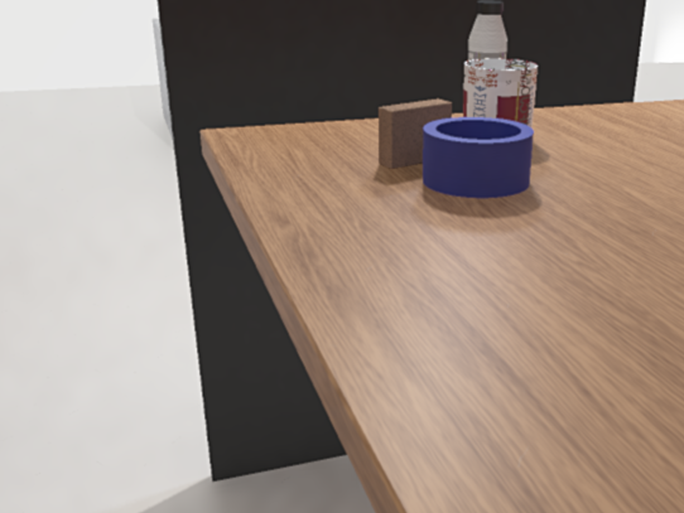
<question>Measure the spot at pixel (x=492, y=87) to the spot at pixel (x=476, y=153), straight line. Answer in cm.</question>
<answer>17.9</answer>
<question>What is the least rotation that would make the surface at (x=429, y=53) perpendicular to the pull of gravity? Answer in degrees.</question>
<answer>90</answer>
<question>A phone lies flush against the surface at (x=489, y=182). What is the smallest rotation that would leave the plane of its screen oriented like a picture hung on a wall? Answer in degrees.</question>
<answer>0</answer>
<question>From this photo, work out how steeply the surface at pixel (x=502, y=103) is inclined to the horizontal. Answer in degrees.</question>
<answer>89</answer>
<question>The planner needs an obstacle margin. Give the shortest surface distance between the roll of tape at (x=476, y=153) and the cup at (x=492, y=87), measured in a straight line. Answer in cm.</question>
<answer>8.0</answer>
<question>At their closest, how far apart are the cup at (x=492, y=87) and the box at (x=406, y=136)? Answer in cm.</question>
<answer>5.6</answer>
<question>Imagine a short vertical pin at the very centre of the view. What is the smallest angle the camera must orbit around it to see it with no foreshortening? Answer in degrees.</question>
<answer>22</answer>
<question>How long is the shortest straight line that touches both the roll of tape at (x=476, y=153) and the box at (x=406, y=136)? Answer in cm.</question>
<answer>2.7</answer>
